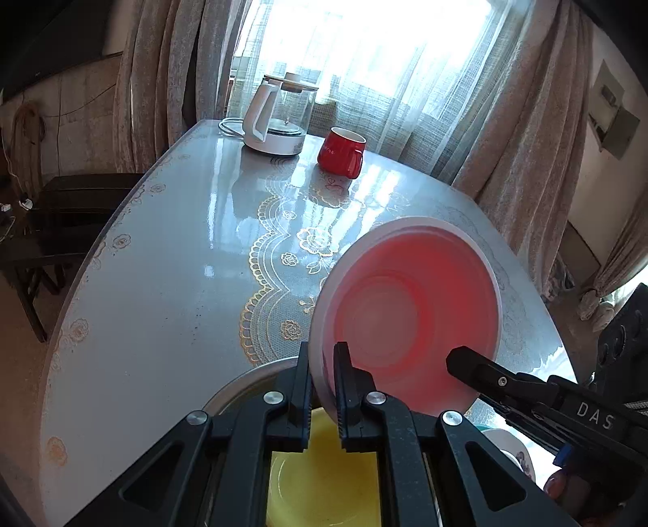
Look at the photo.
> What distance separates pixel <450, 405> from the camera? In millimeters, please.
Its depth is about 123 millimeters.
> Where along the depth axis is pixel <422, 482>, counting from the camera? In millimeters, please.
Estimated at 39 millimeters.
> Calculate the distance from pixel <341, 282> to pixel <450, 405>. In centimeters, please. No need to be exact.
11 centimeters or so.
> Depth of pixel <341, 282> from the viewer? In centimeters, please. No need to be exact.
Pixel <341, 282> sits about 10 centimeters away.
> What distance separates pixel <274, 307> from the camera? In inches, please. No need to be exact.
Depth: 9 inches.
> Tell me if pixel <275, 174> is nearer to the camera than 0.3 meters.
no
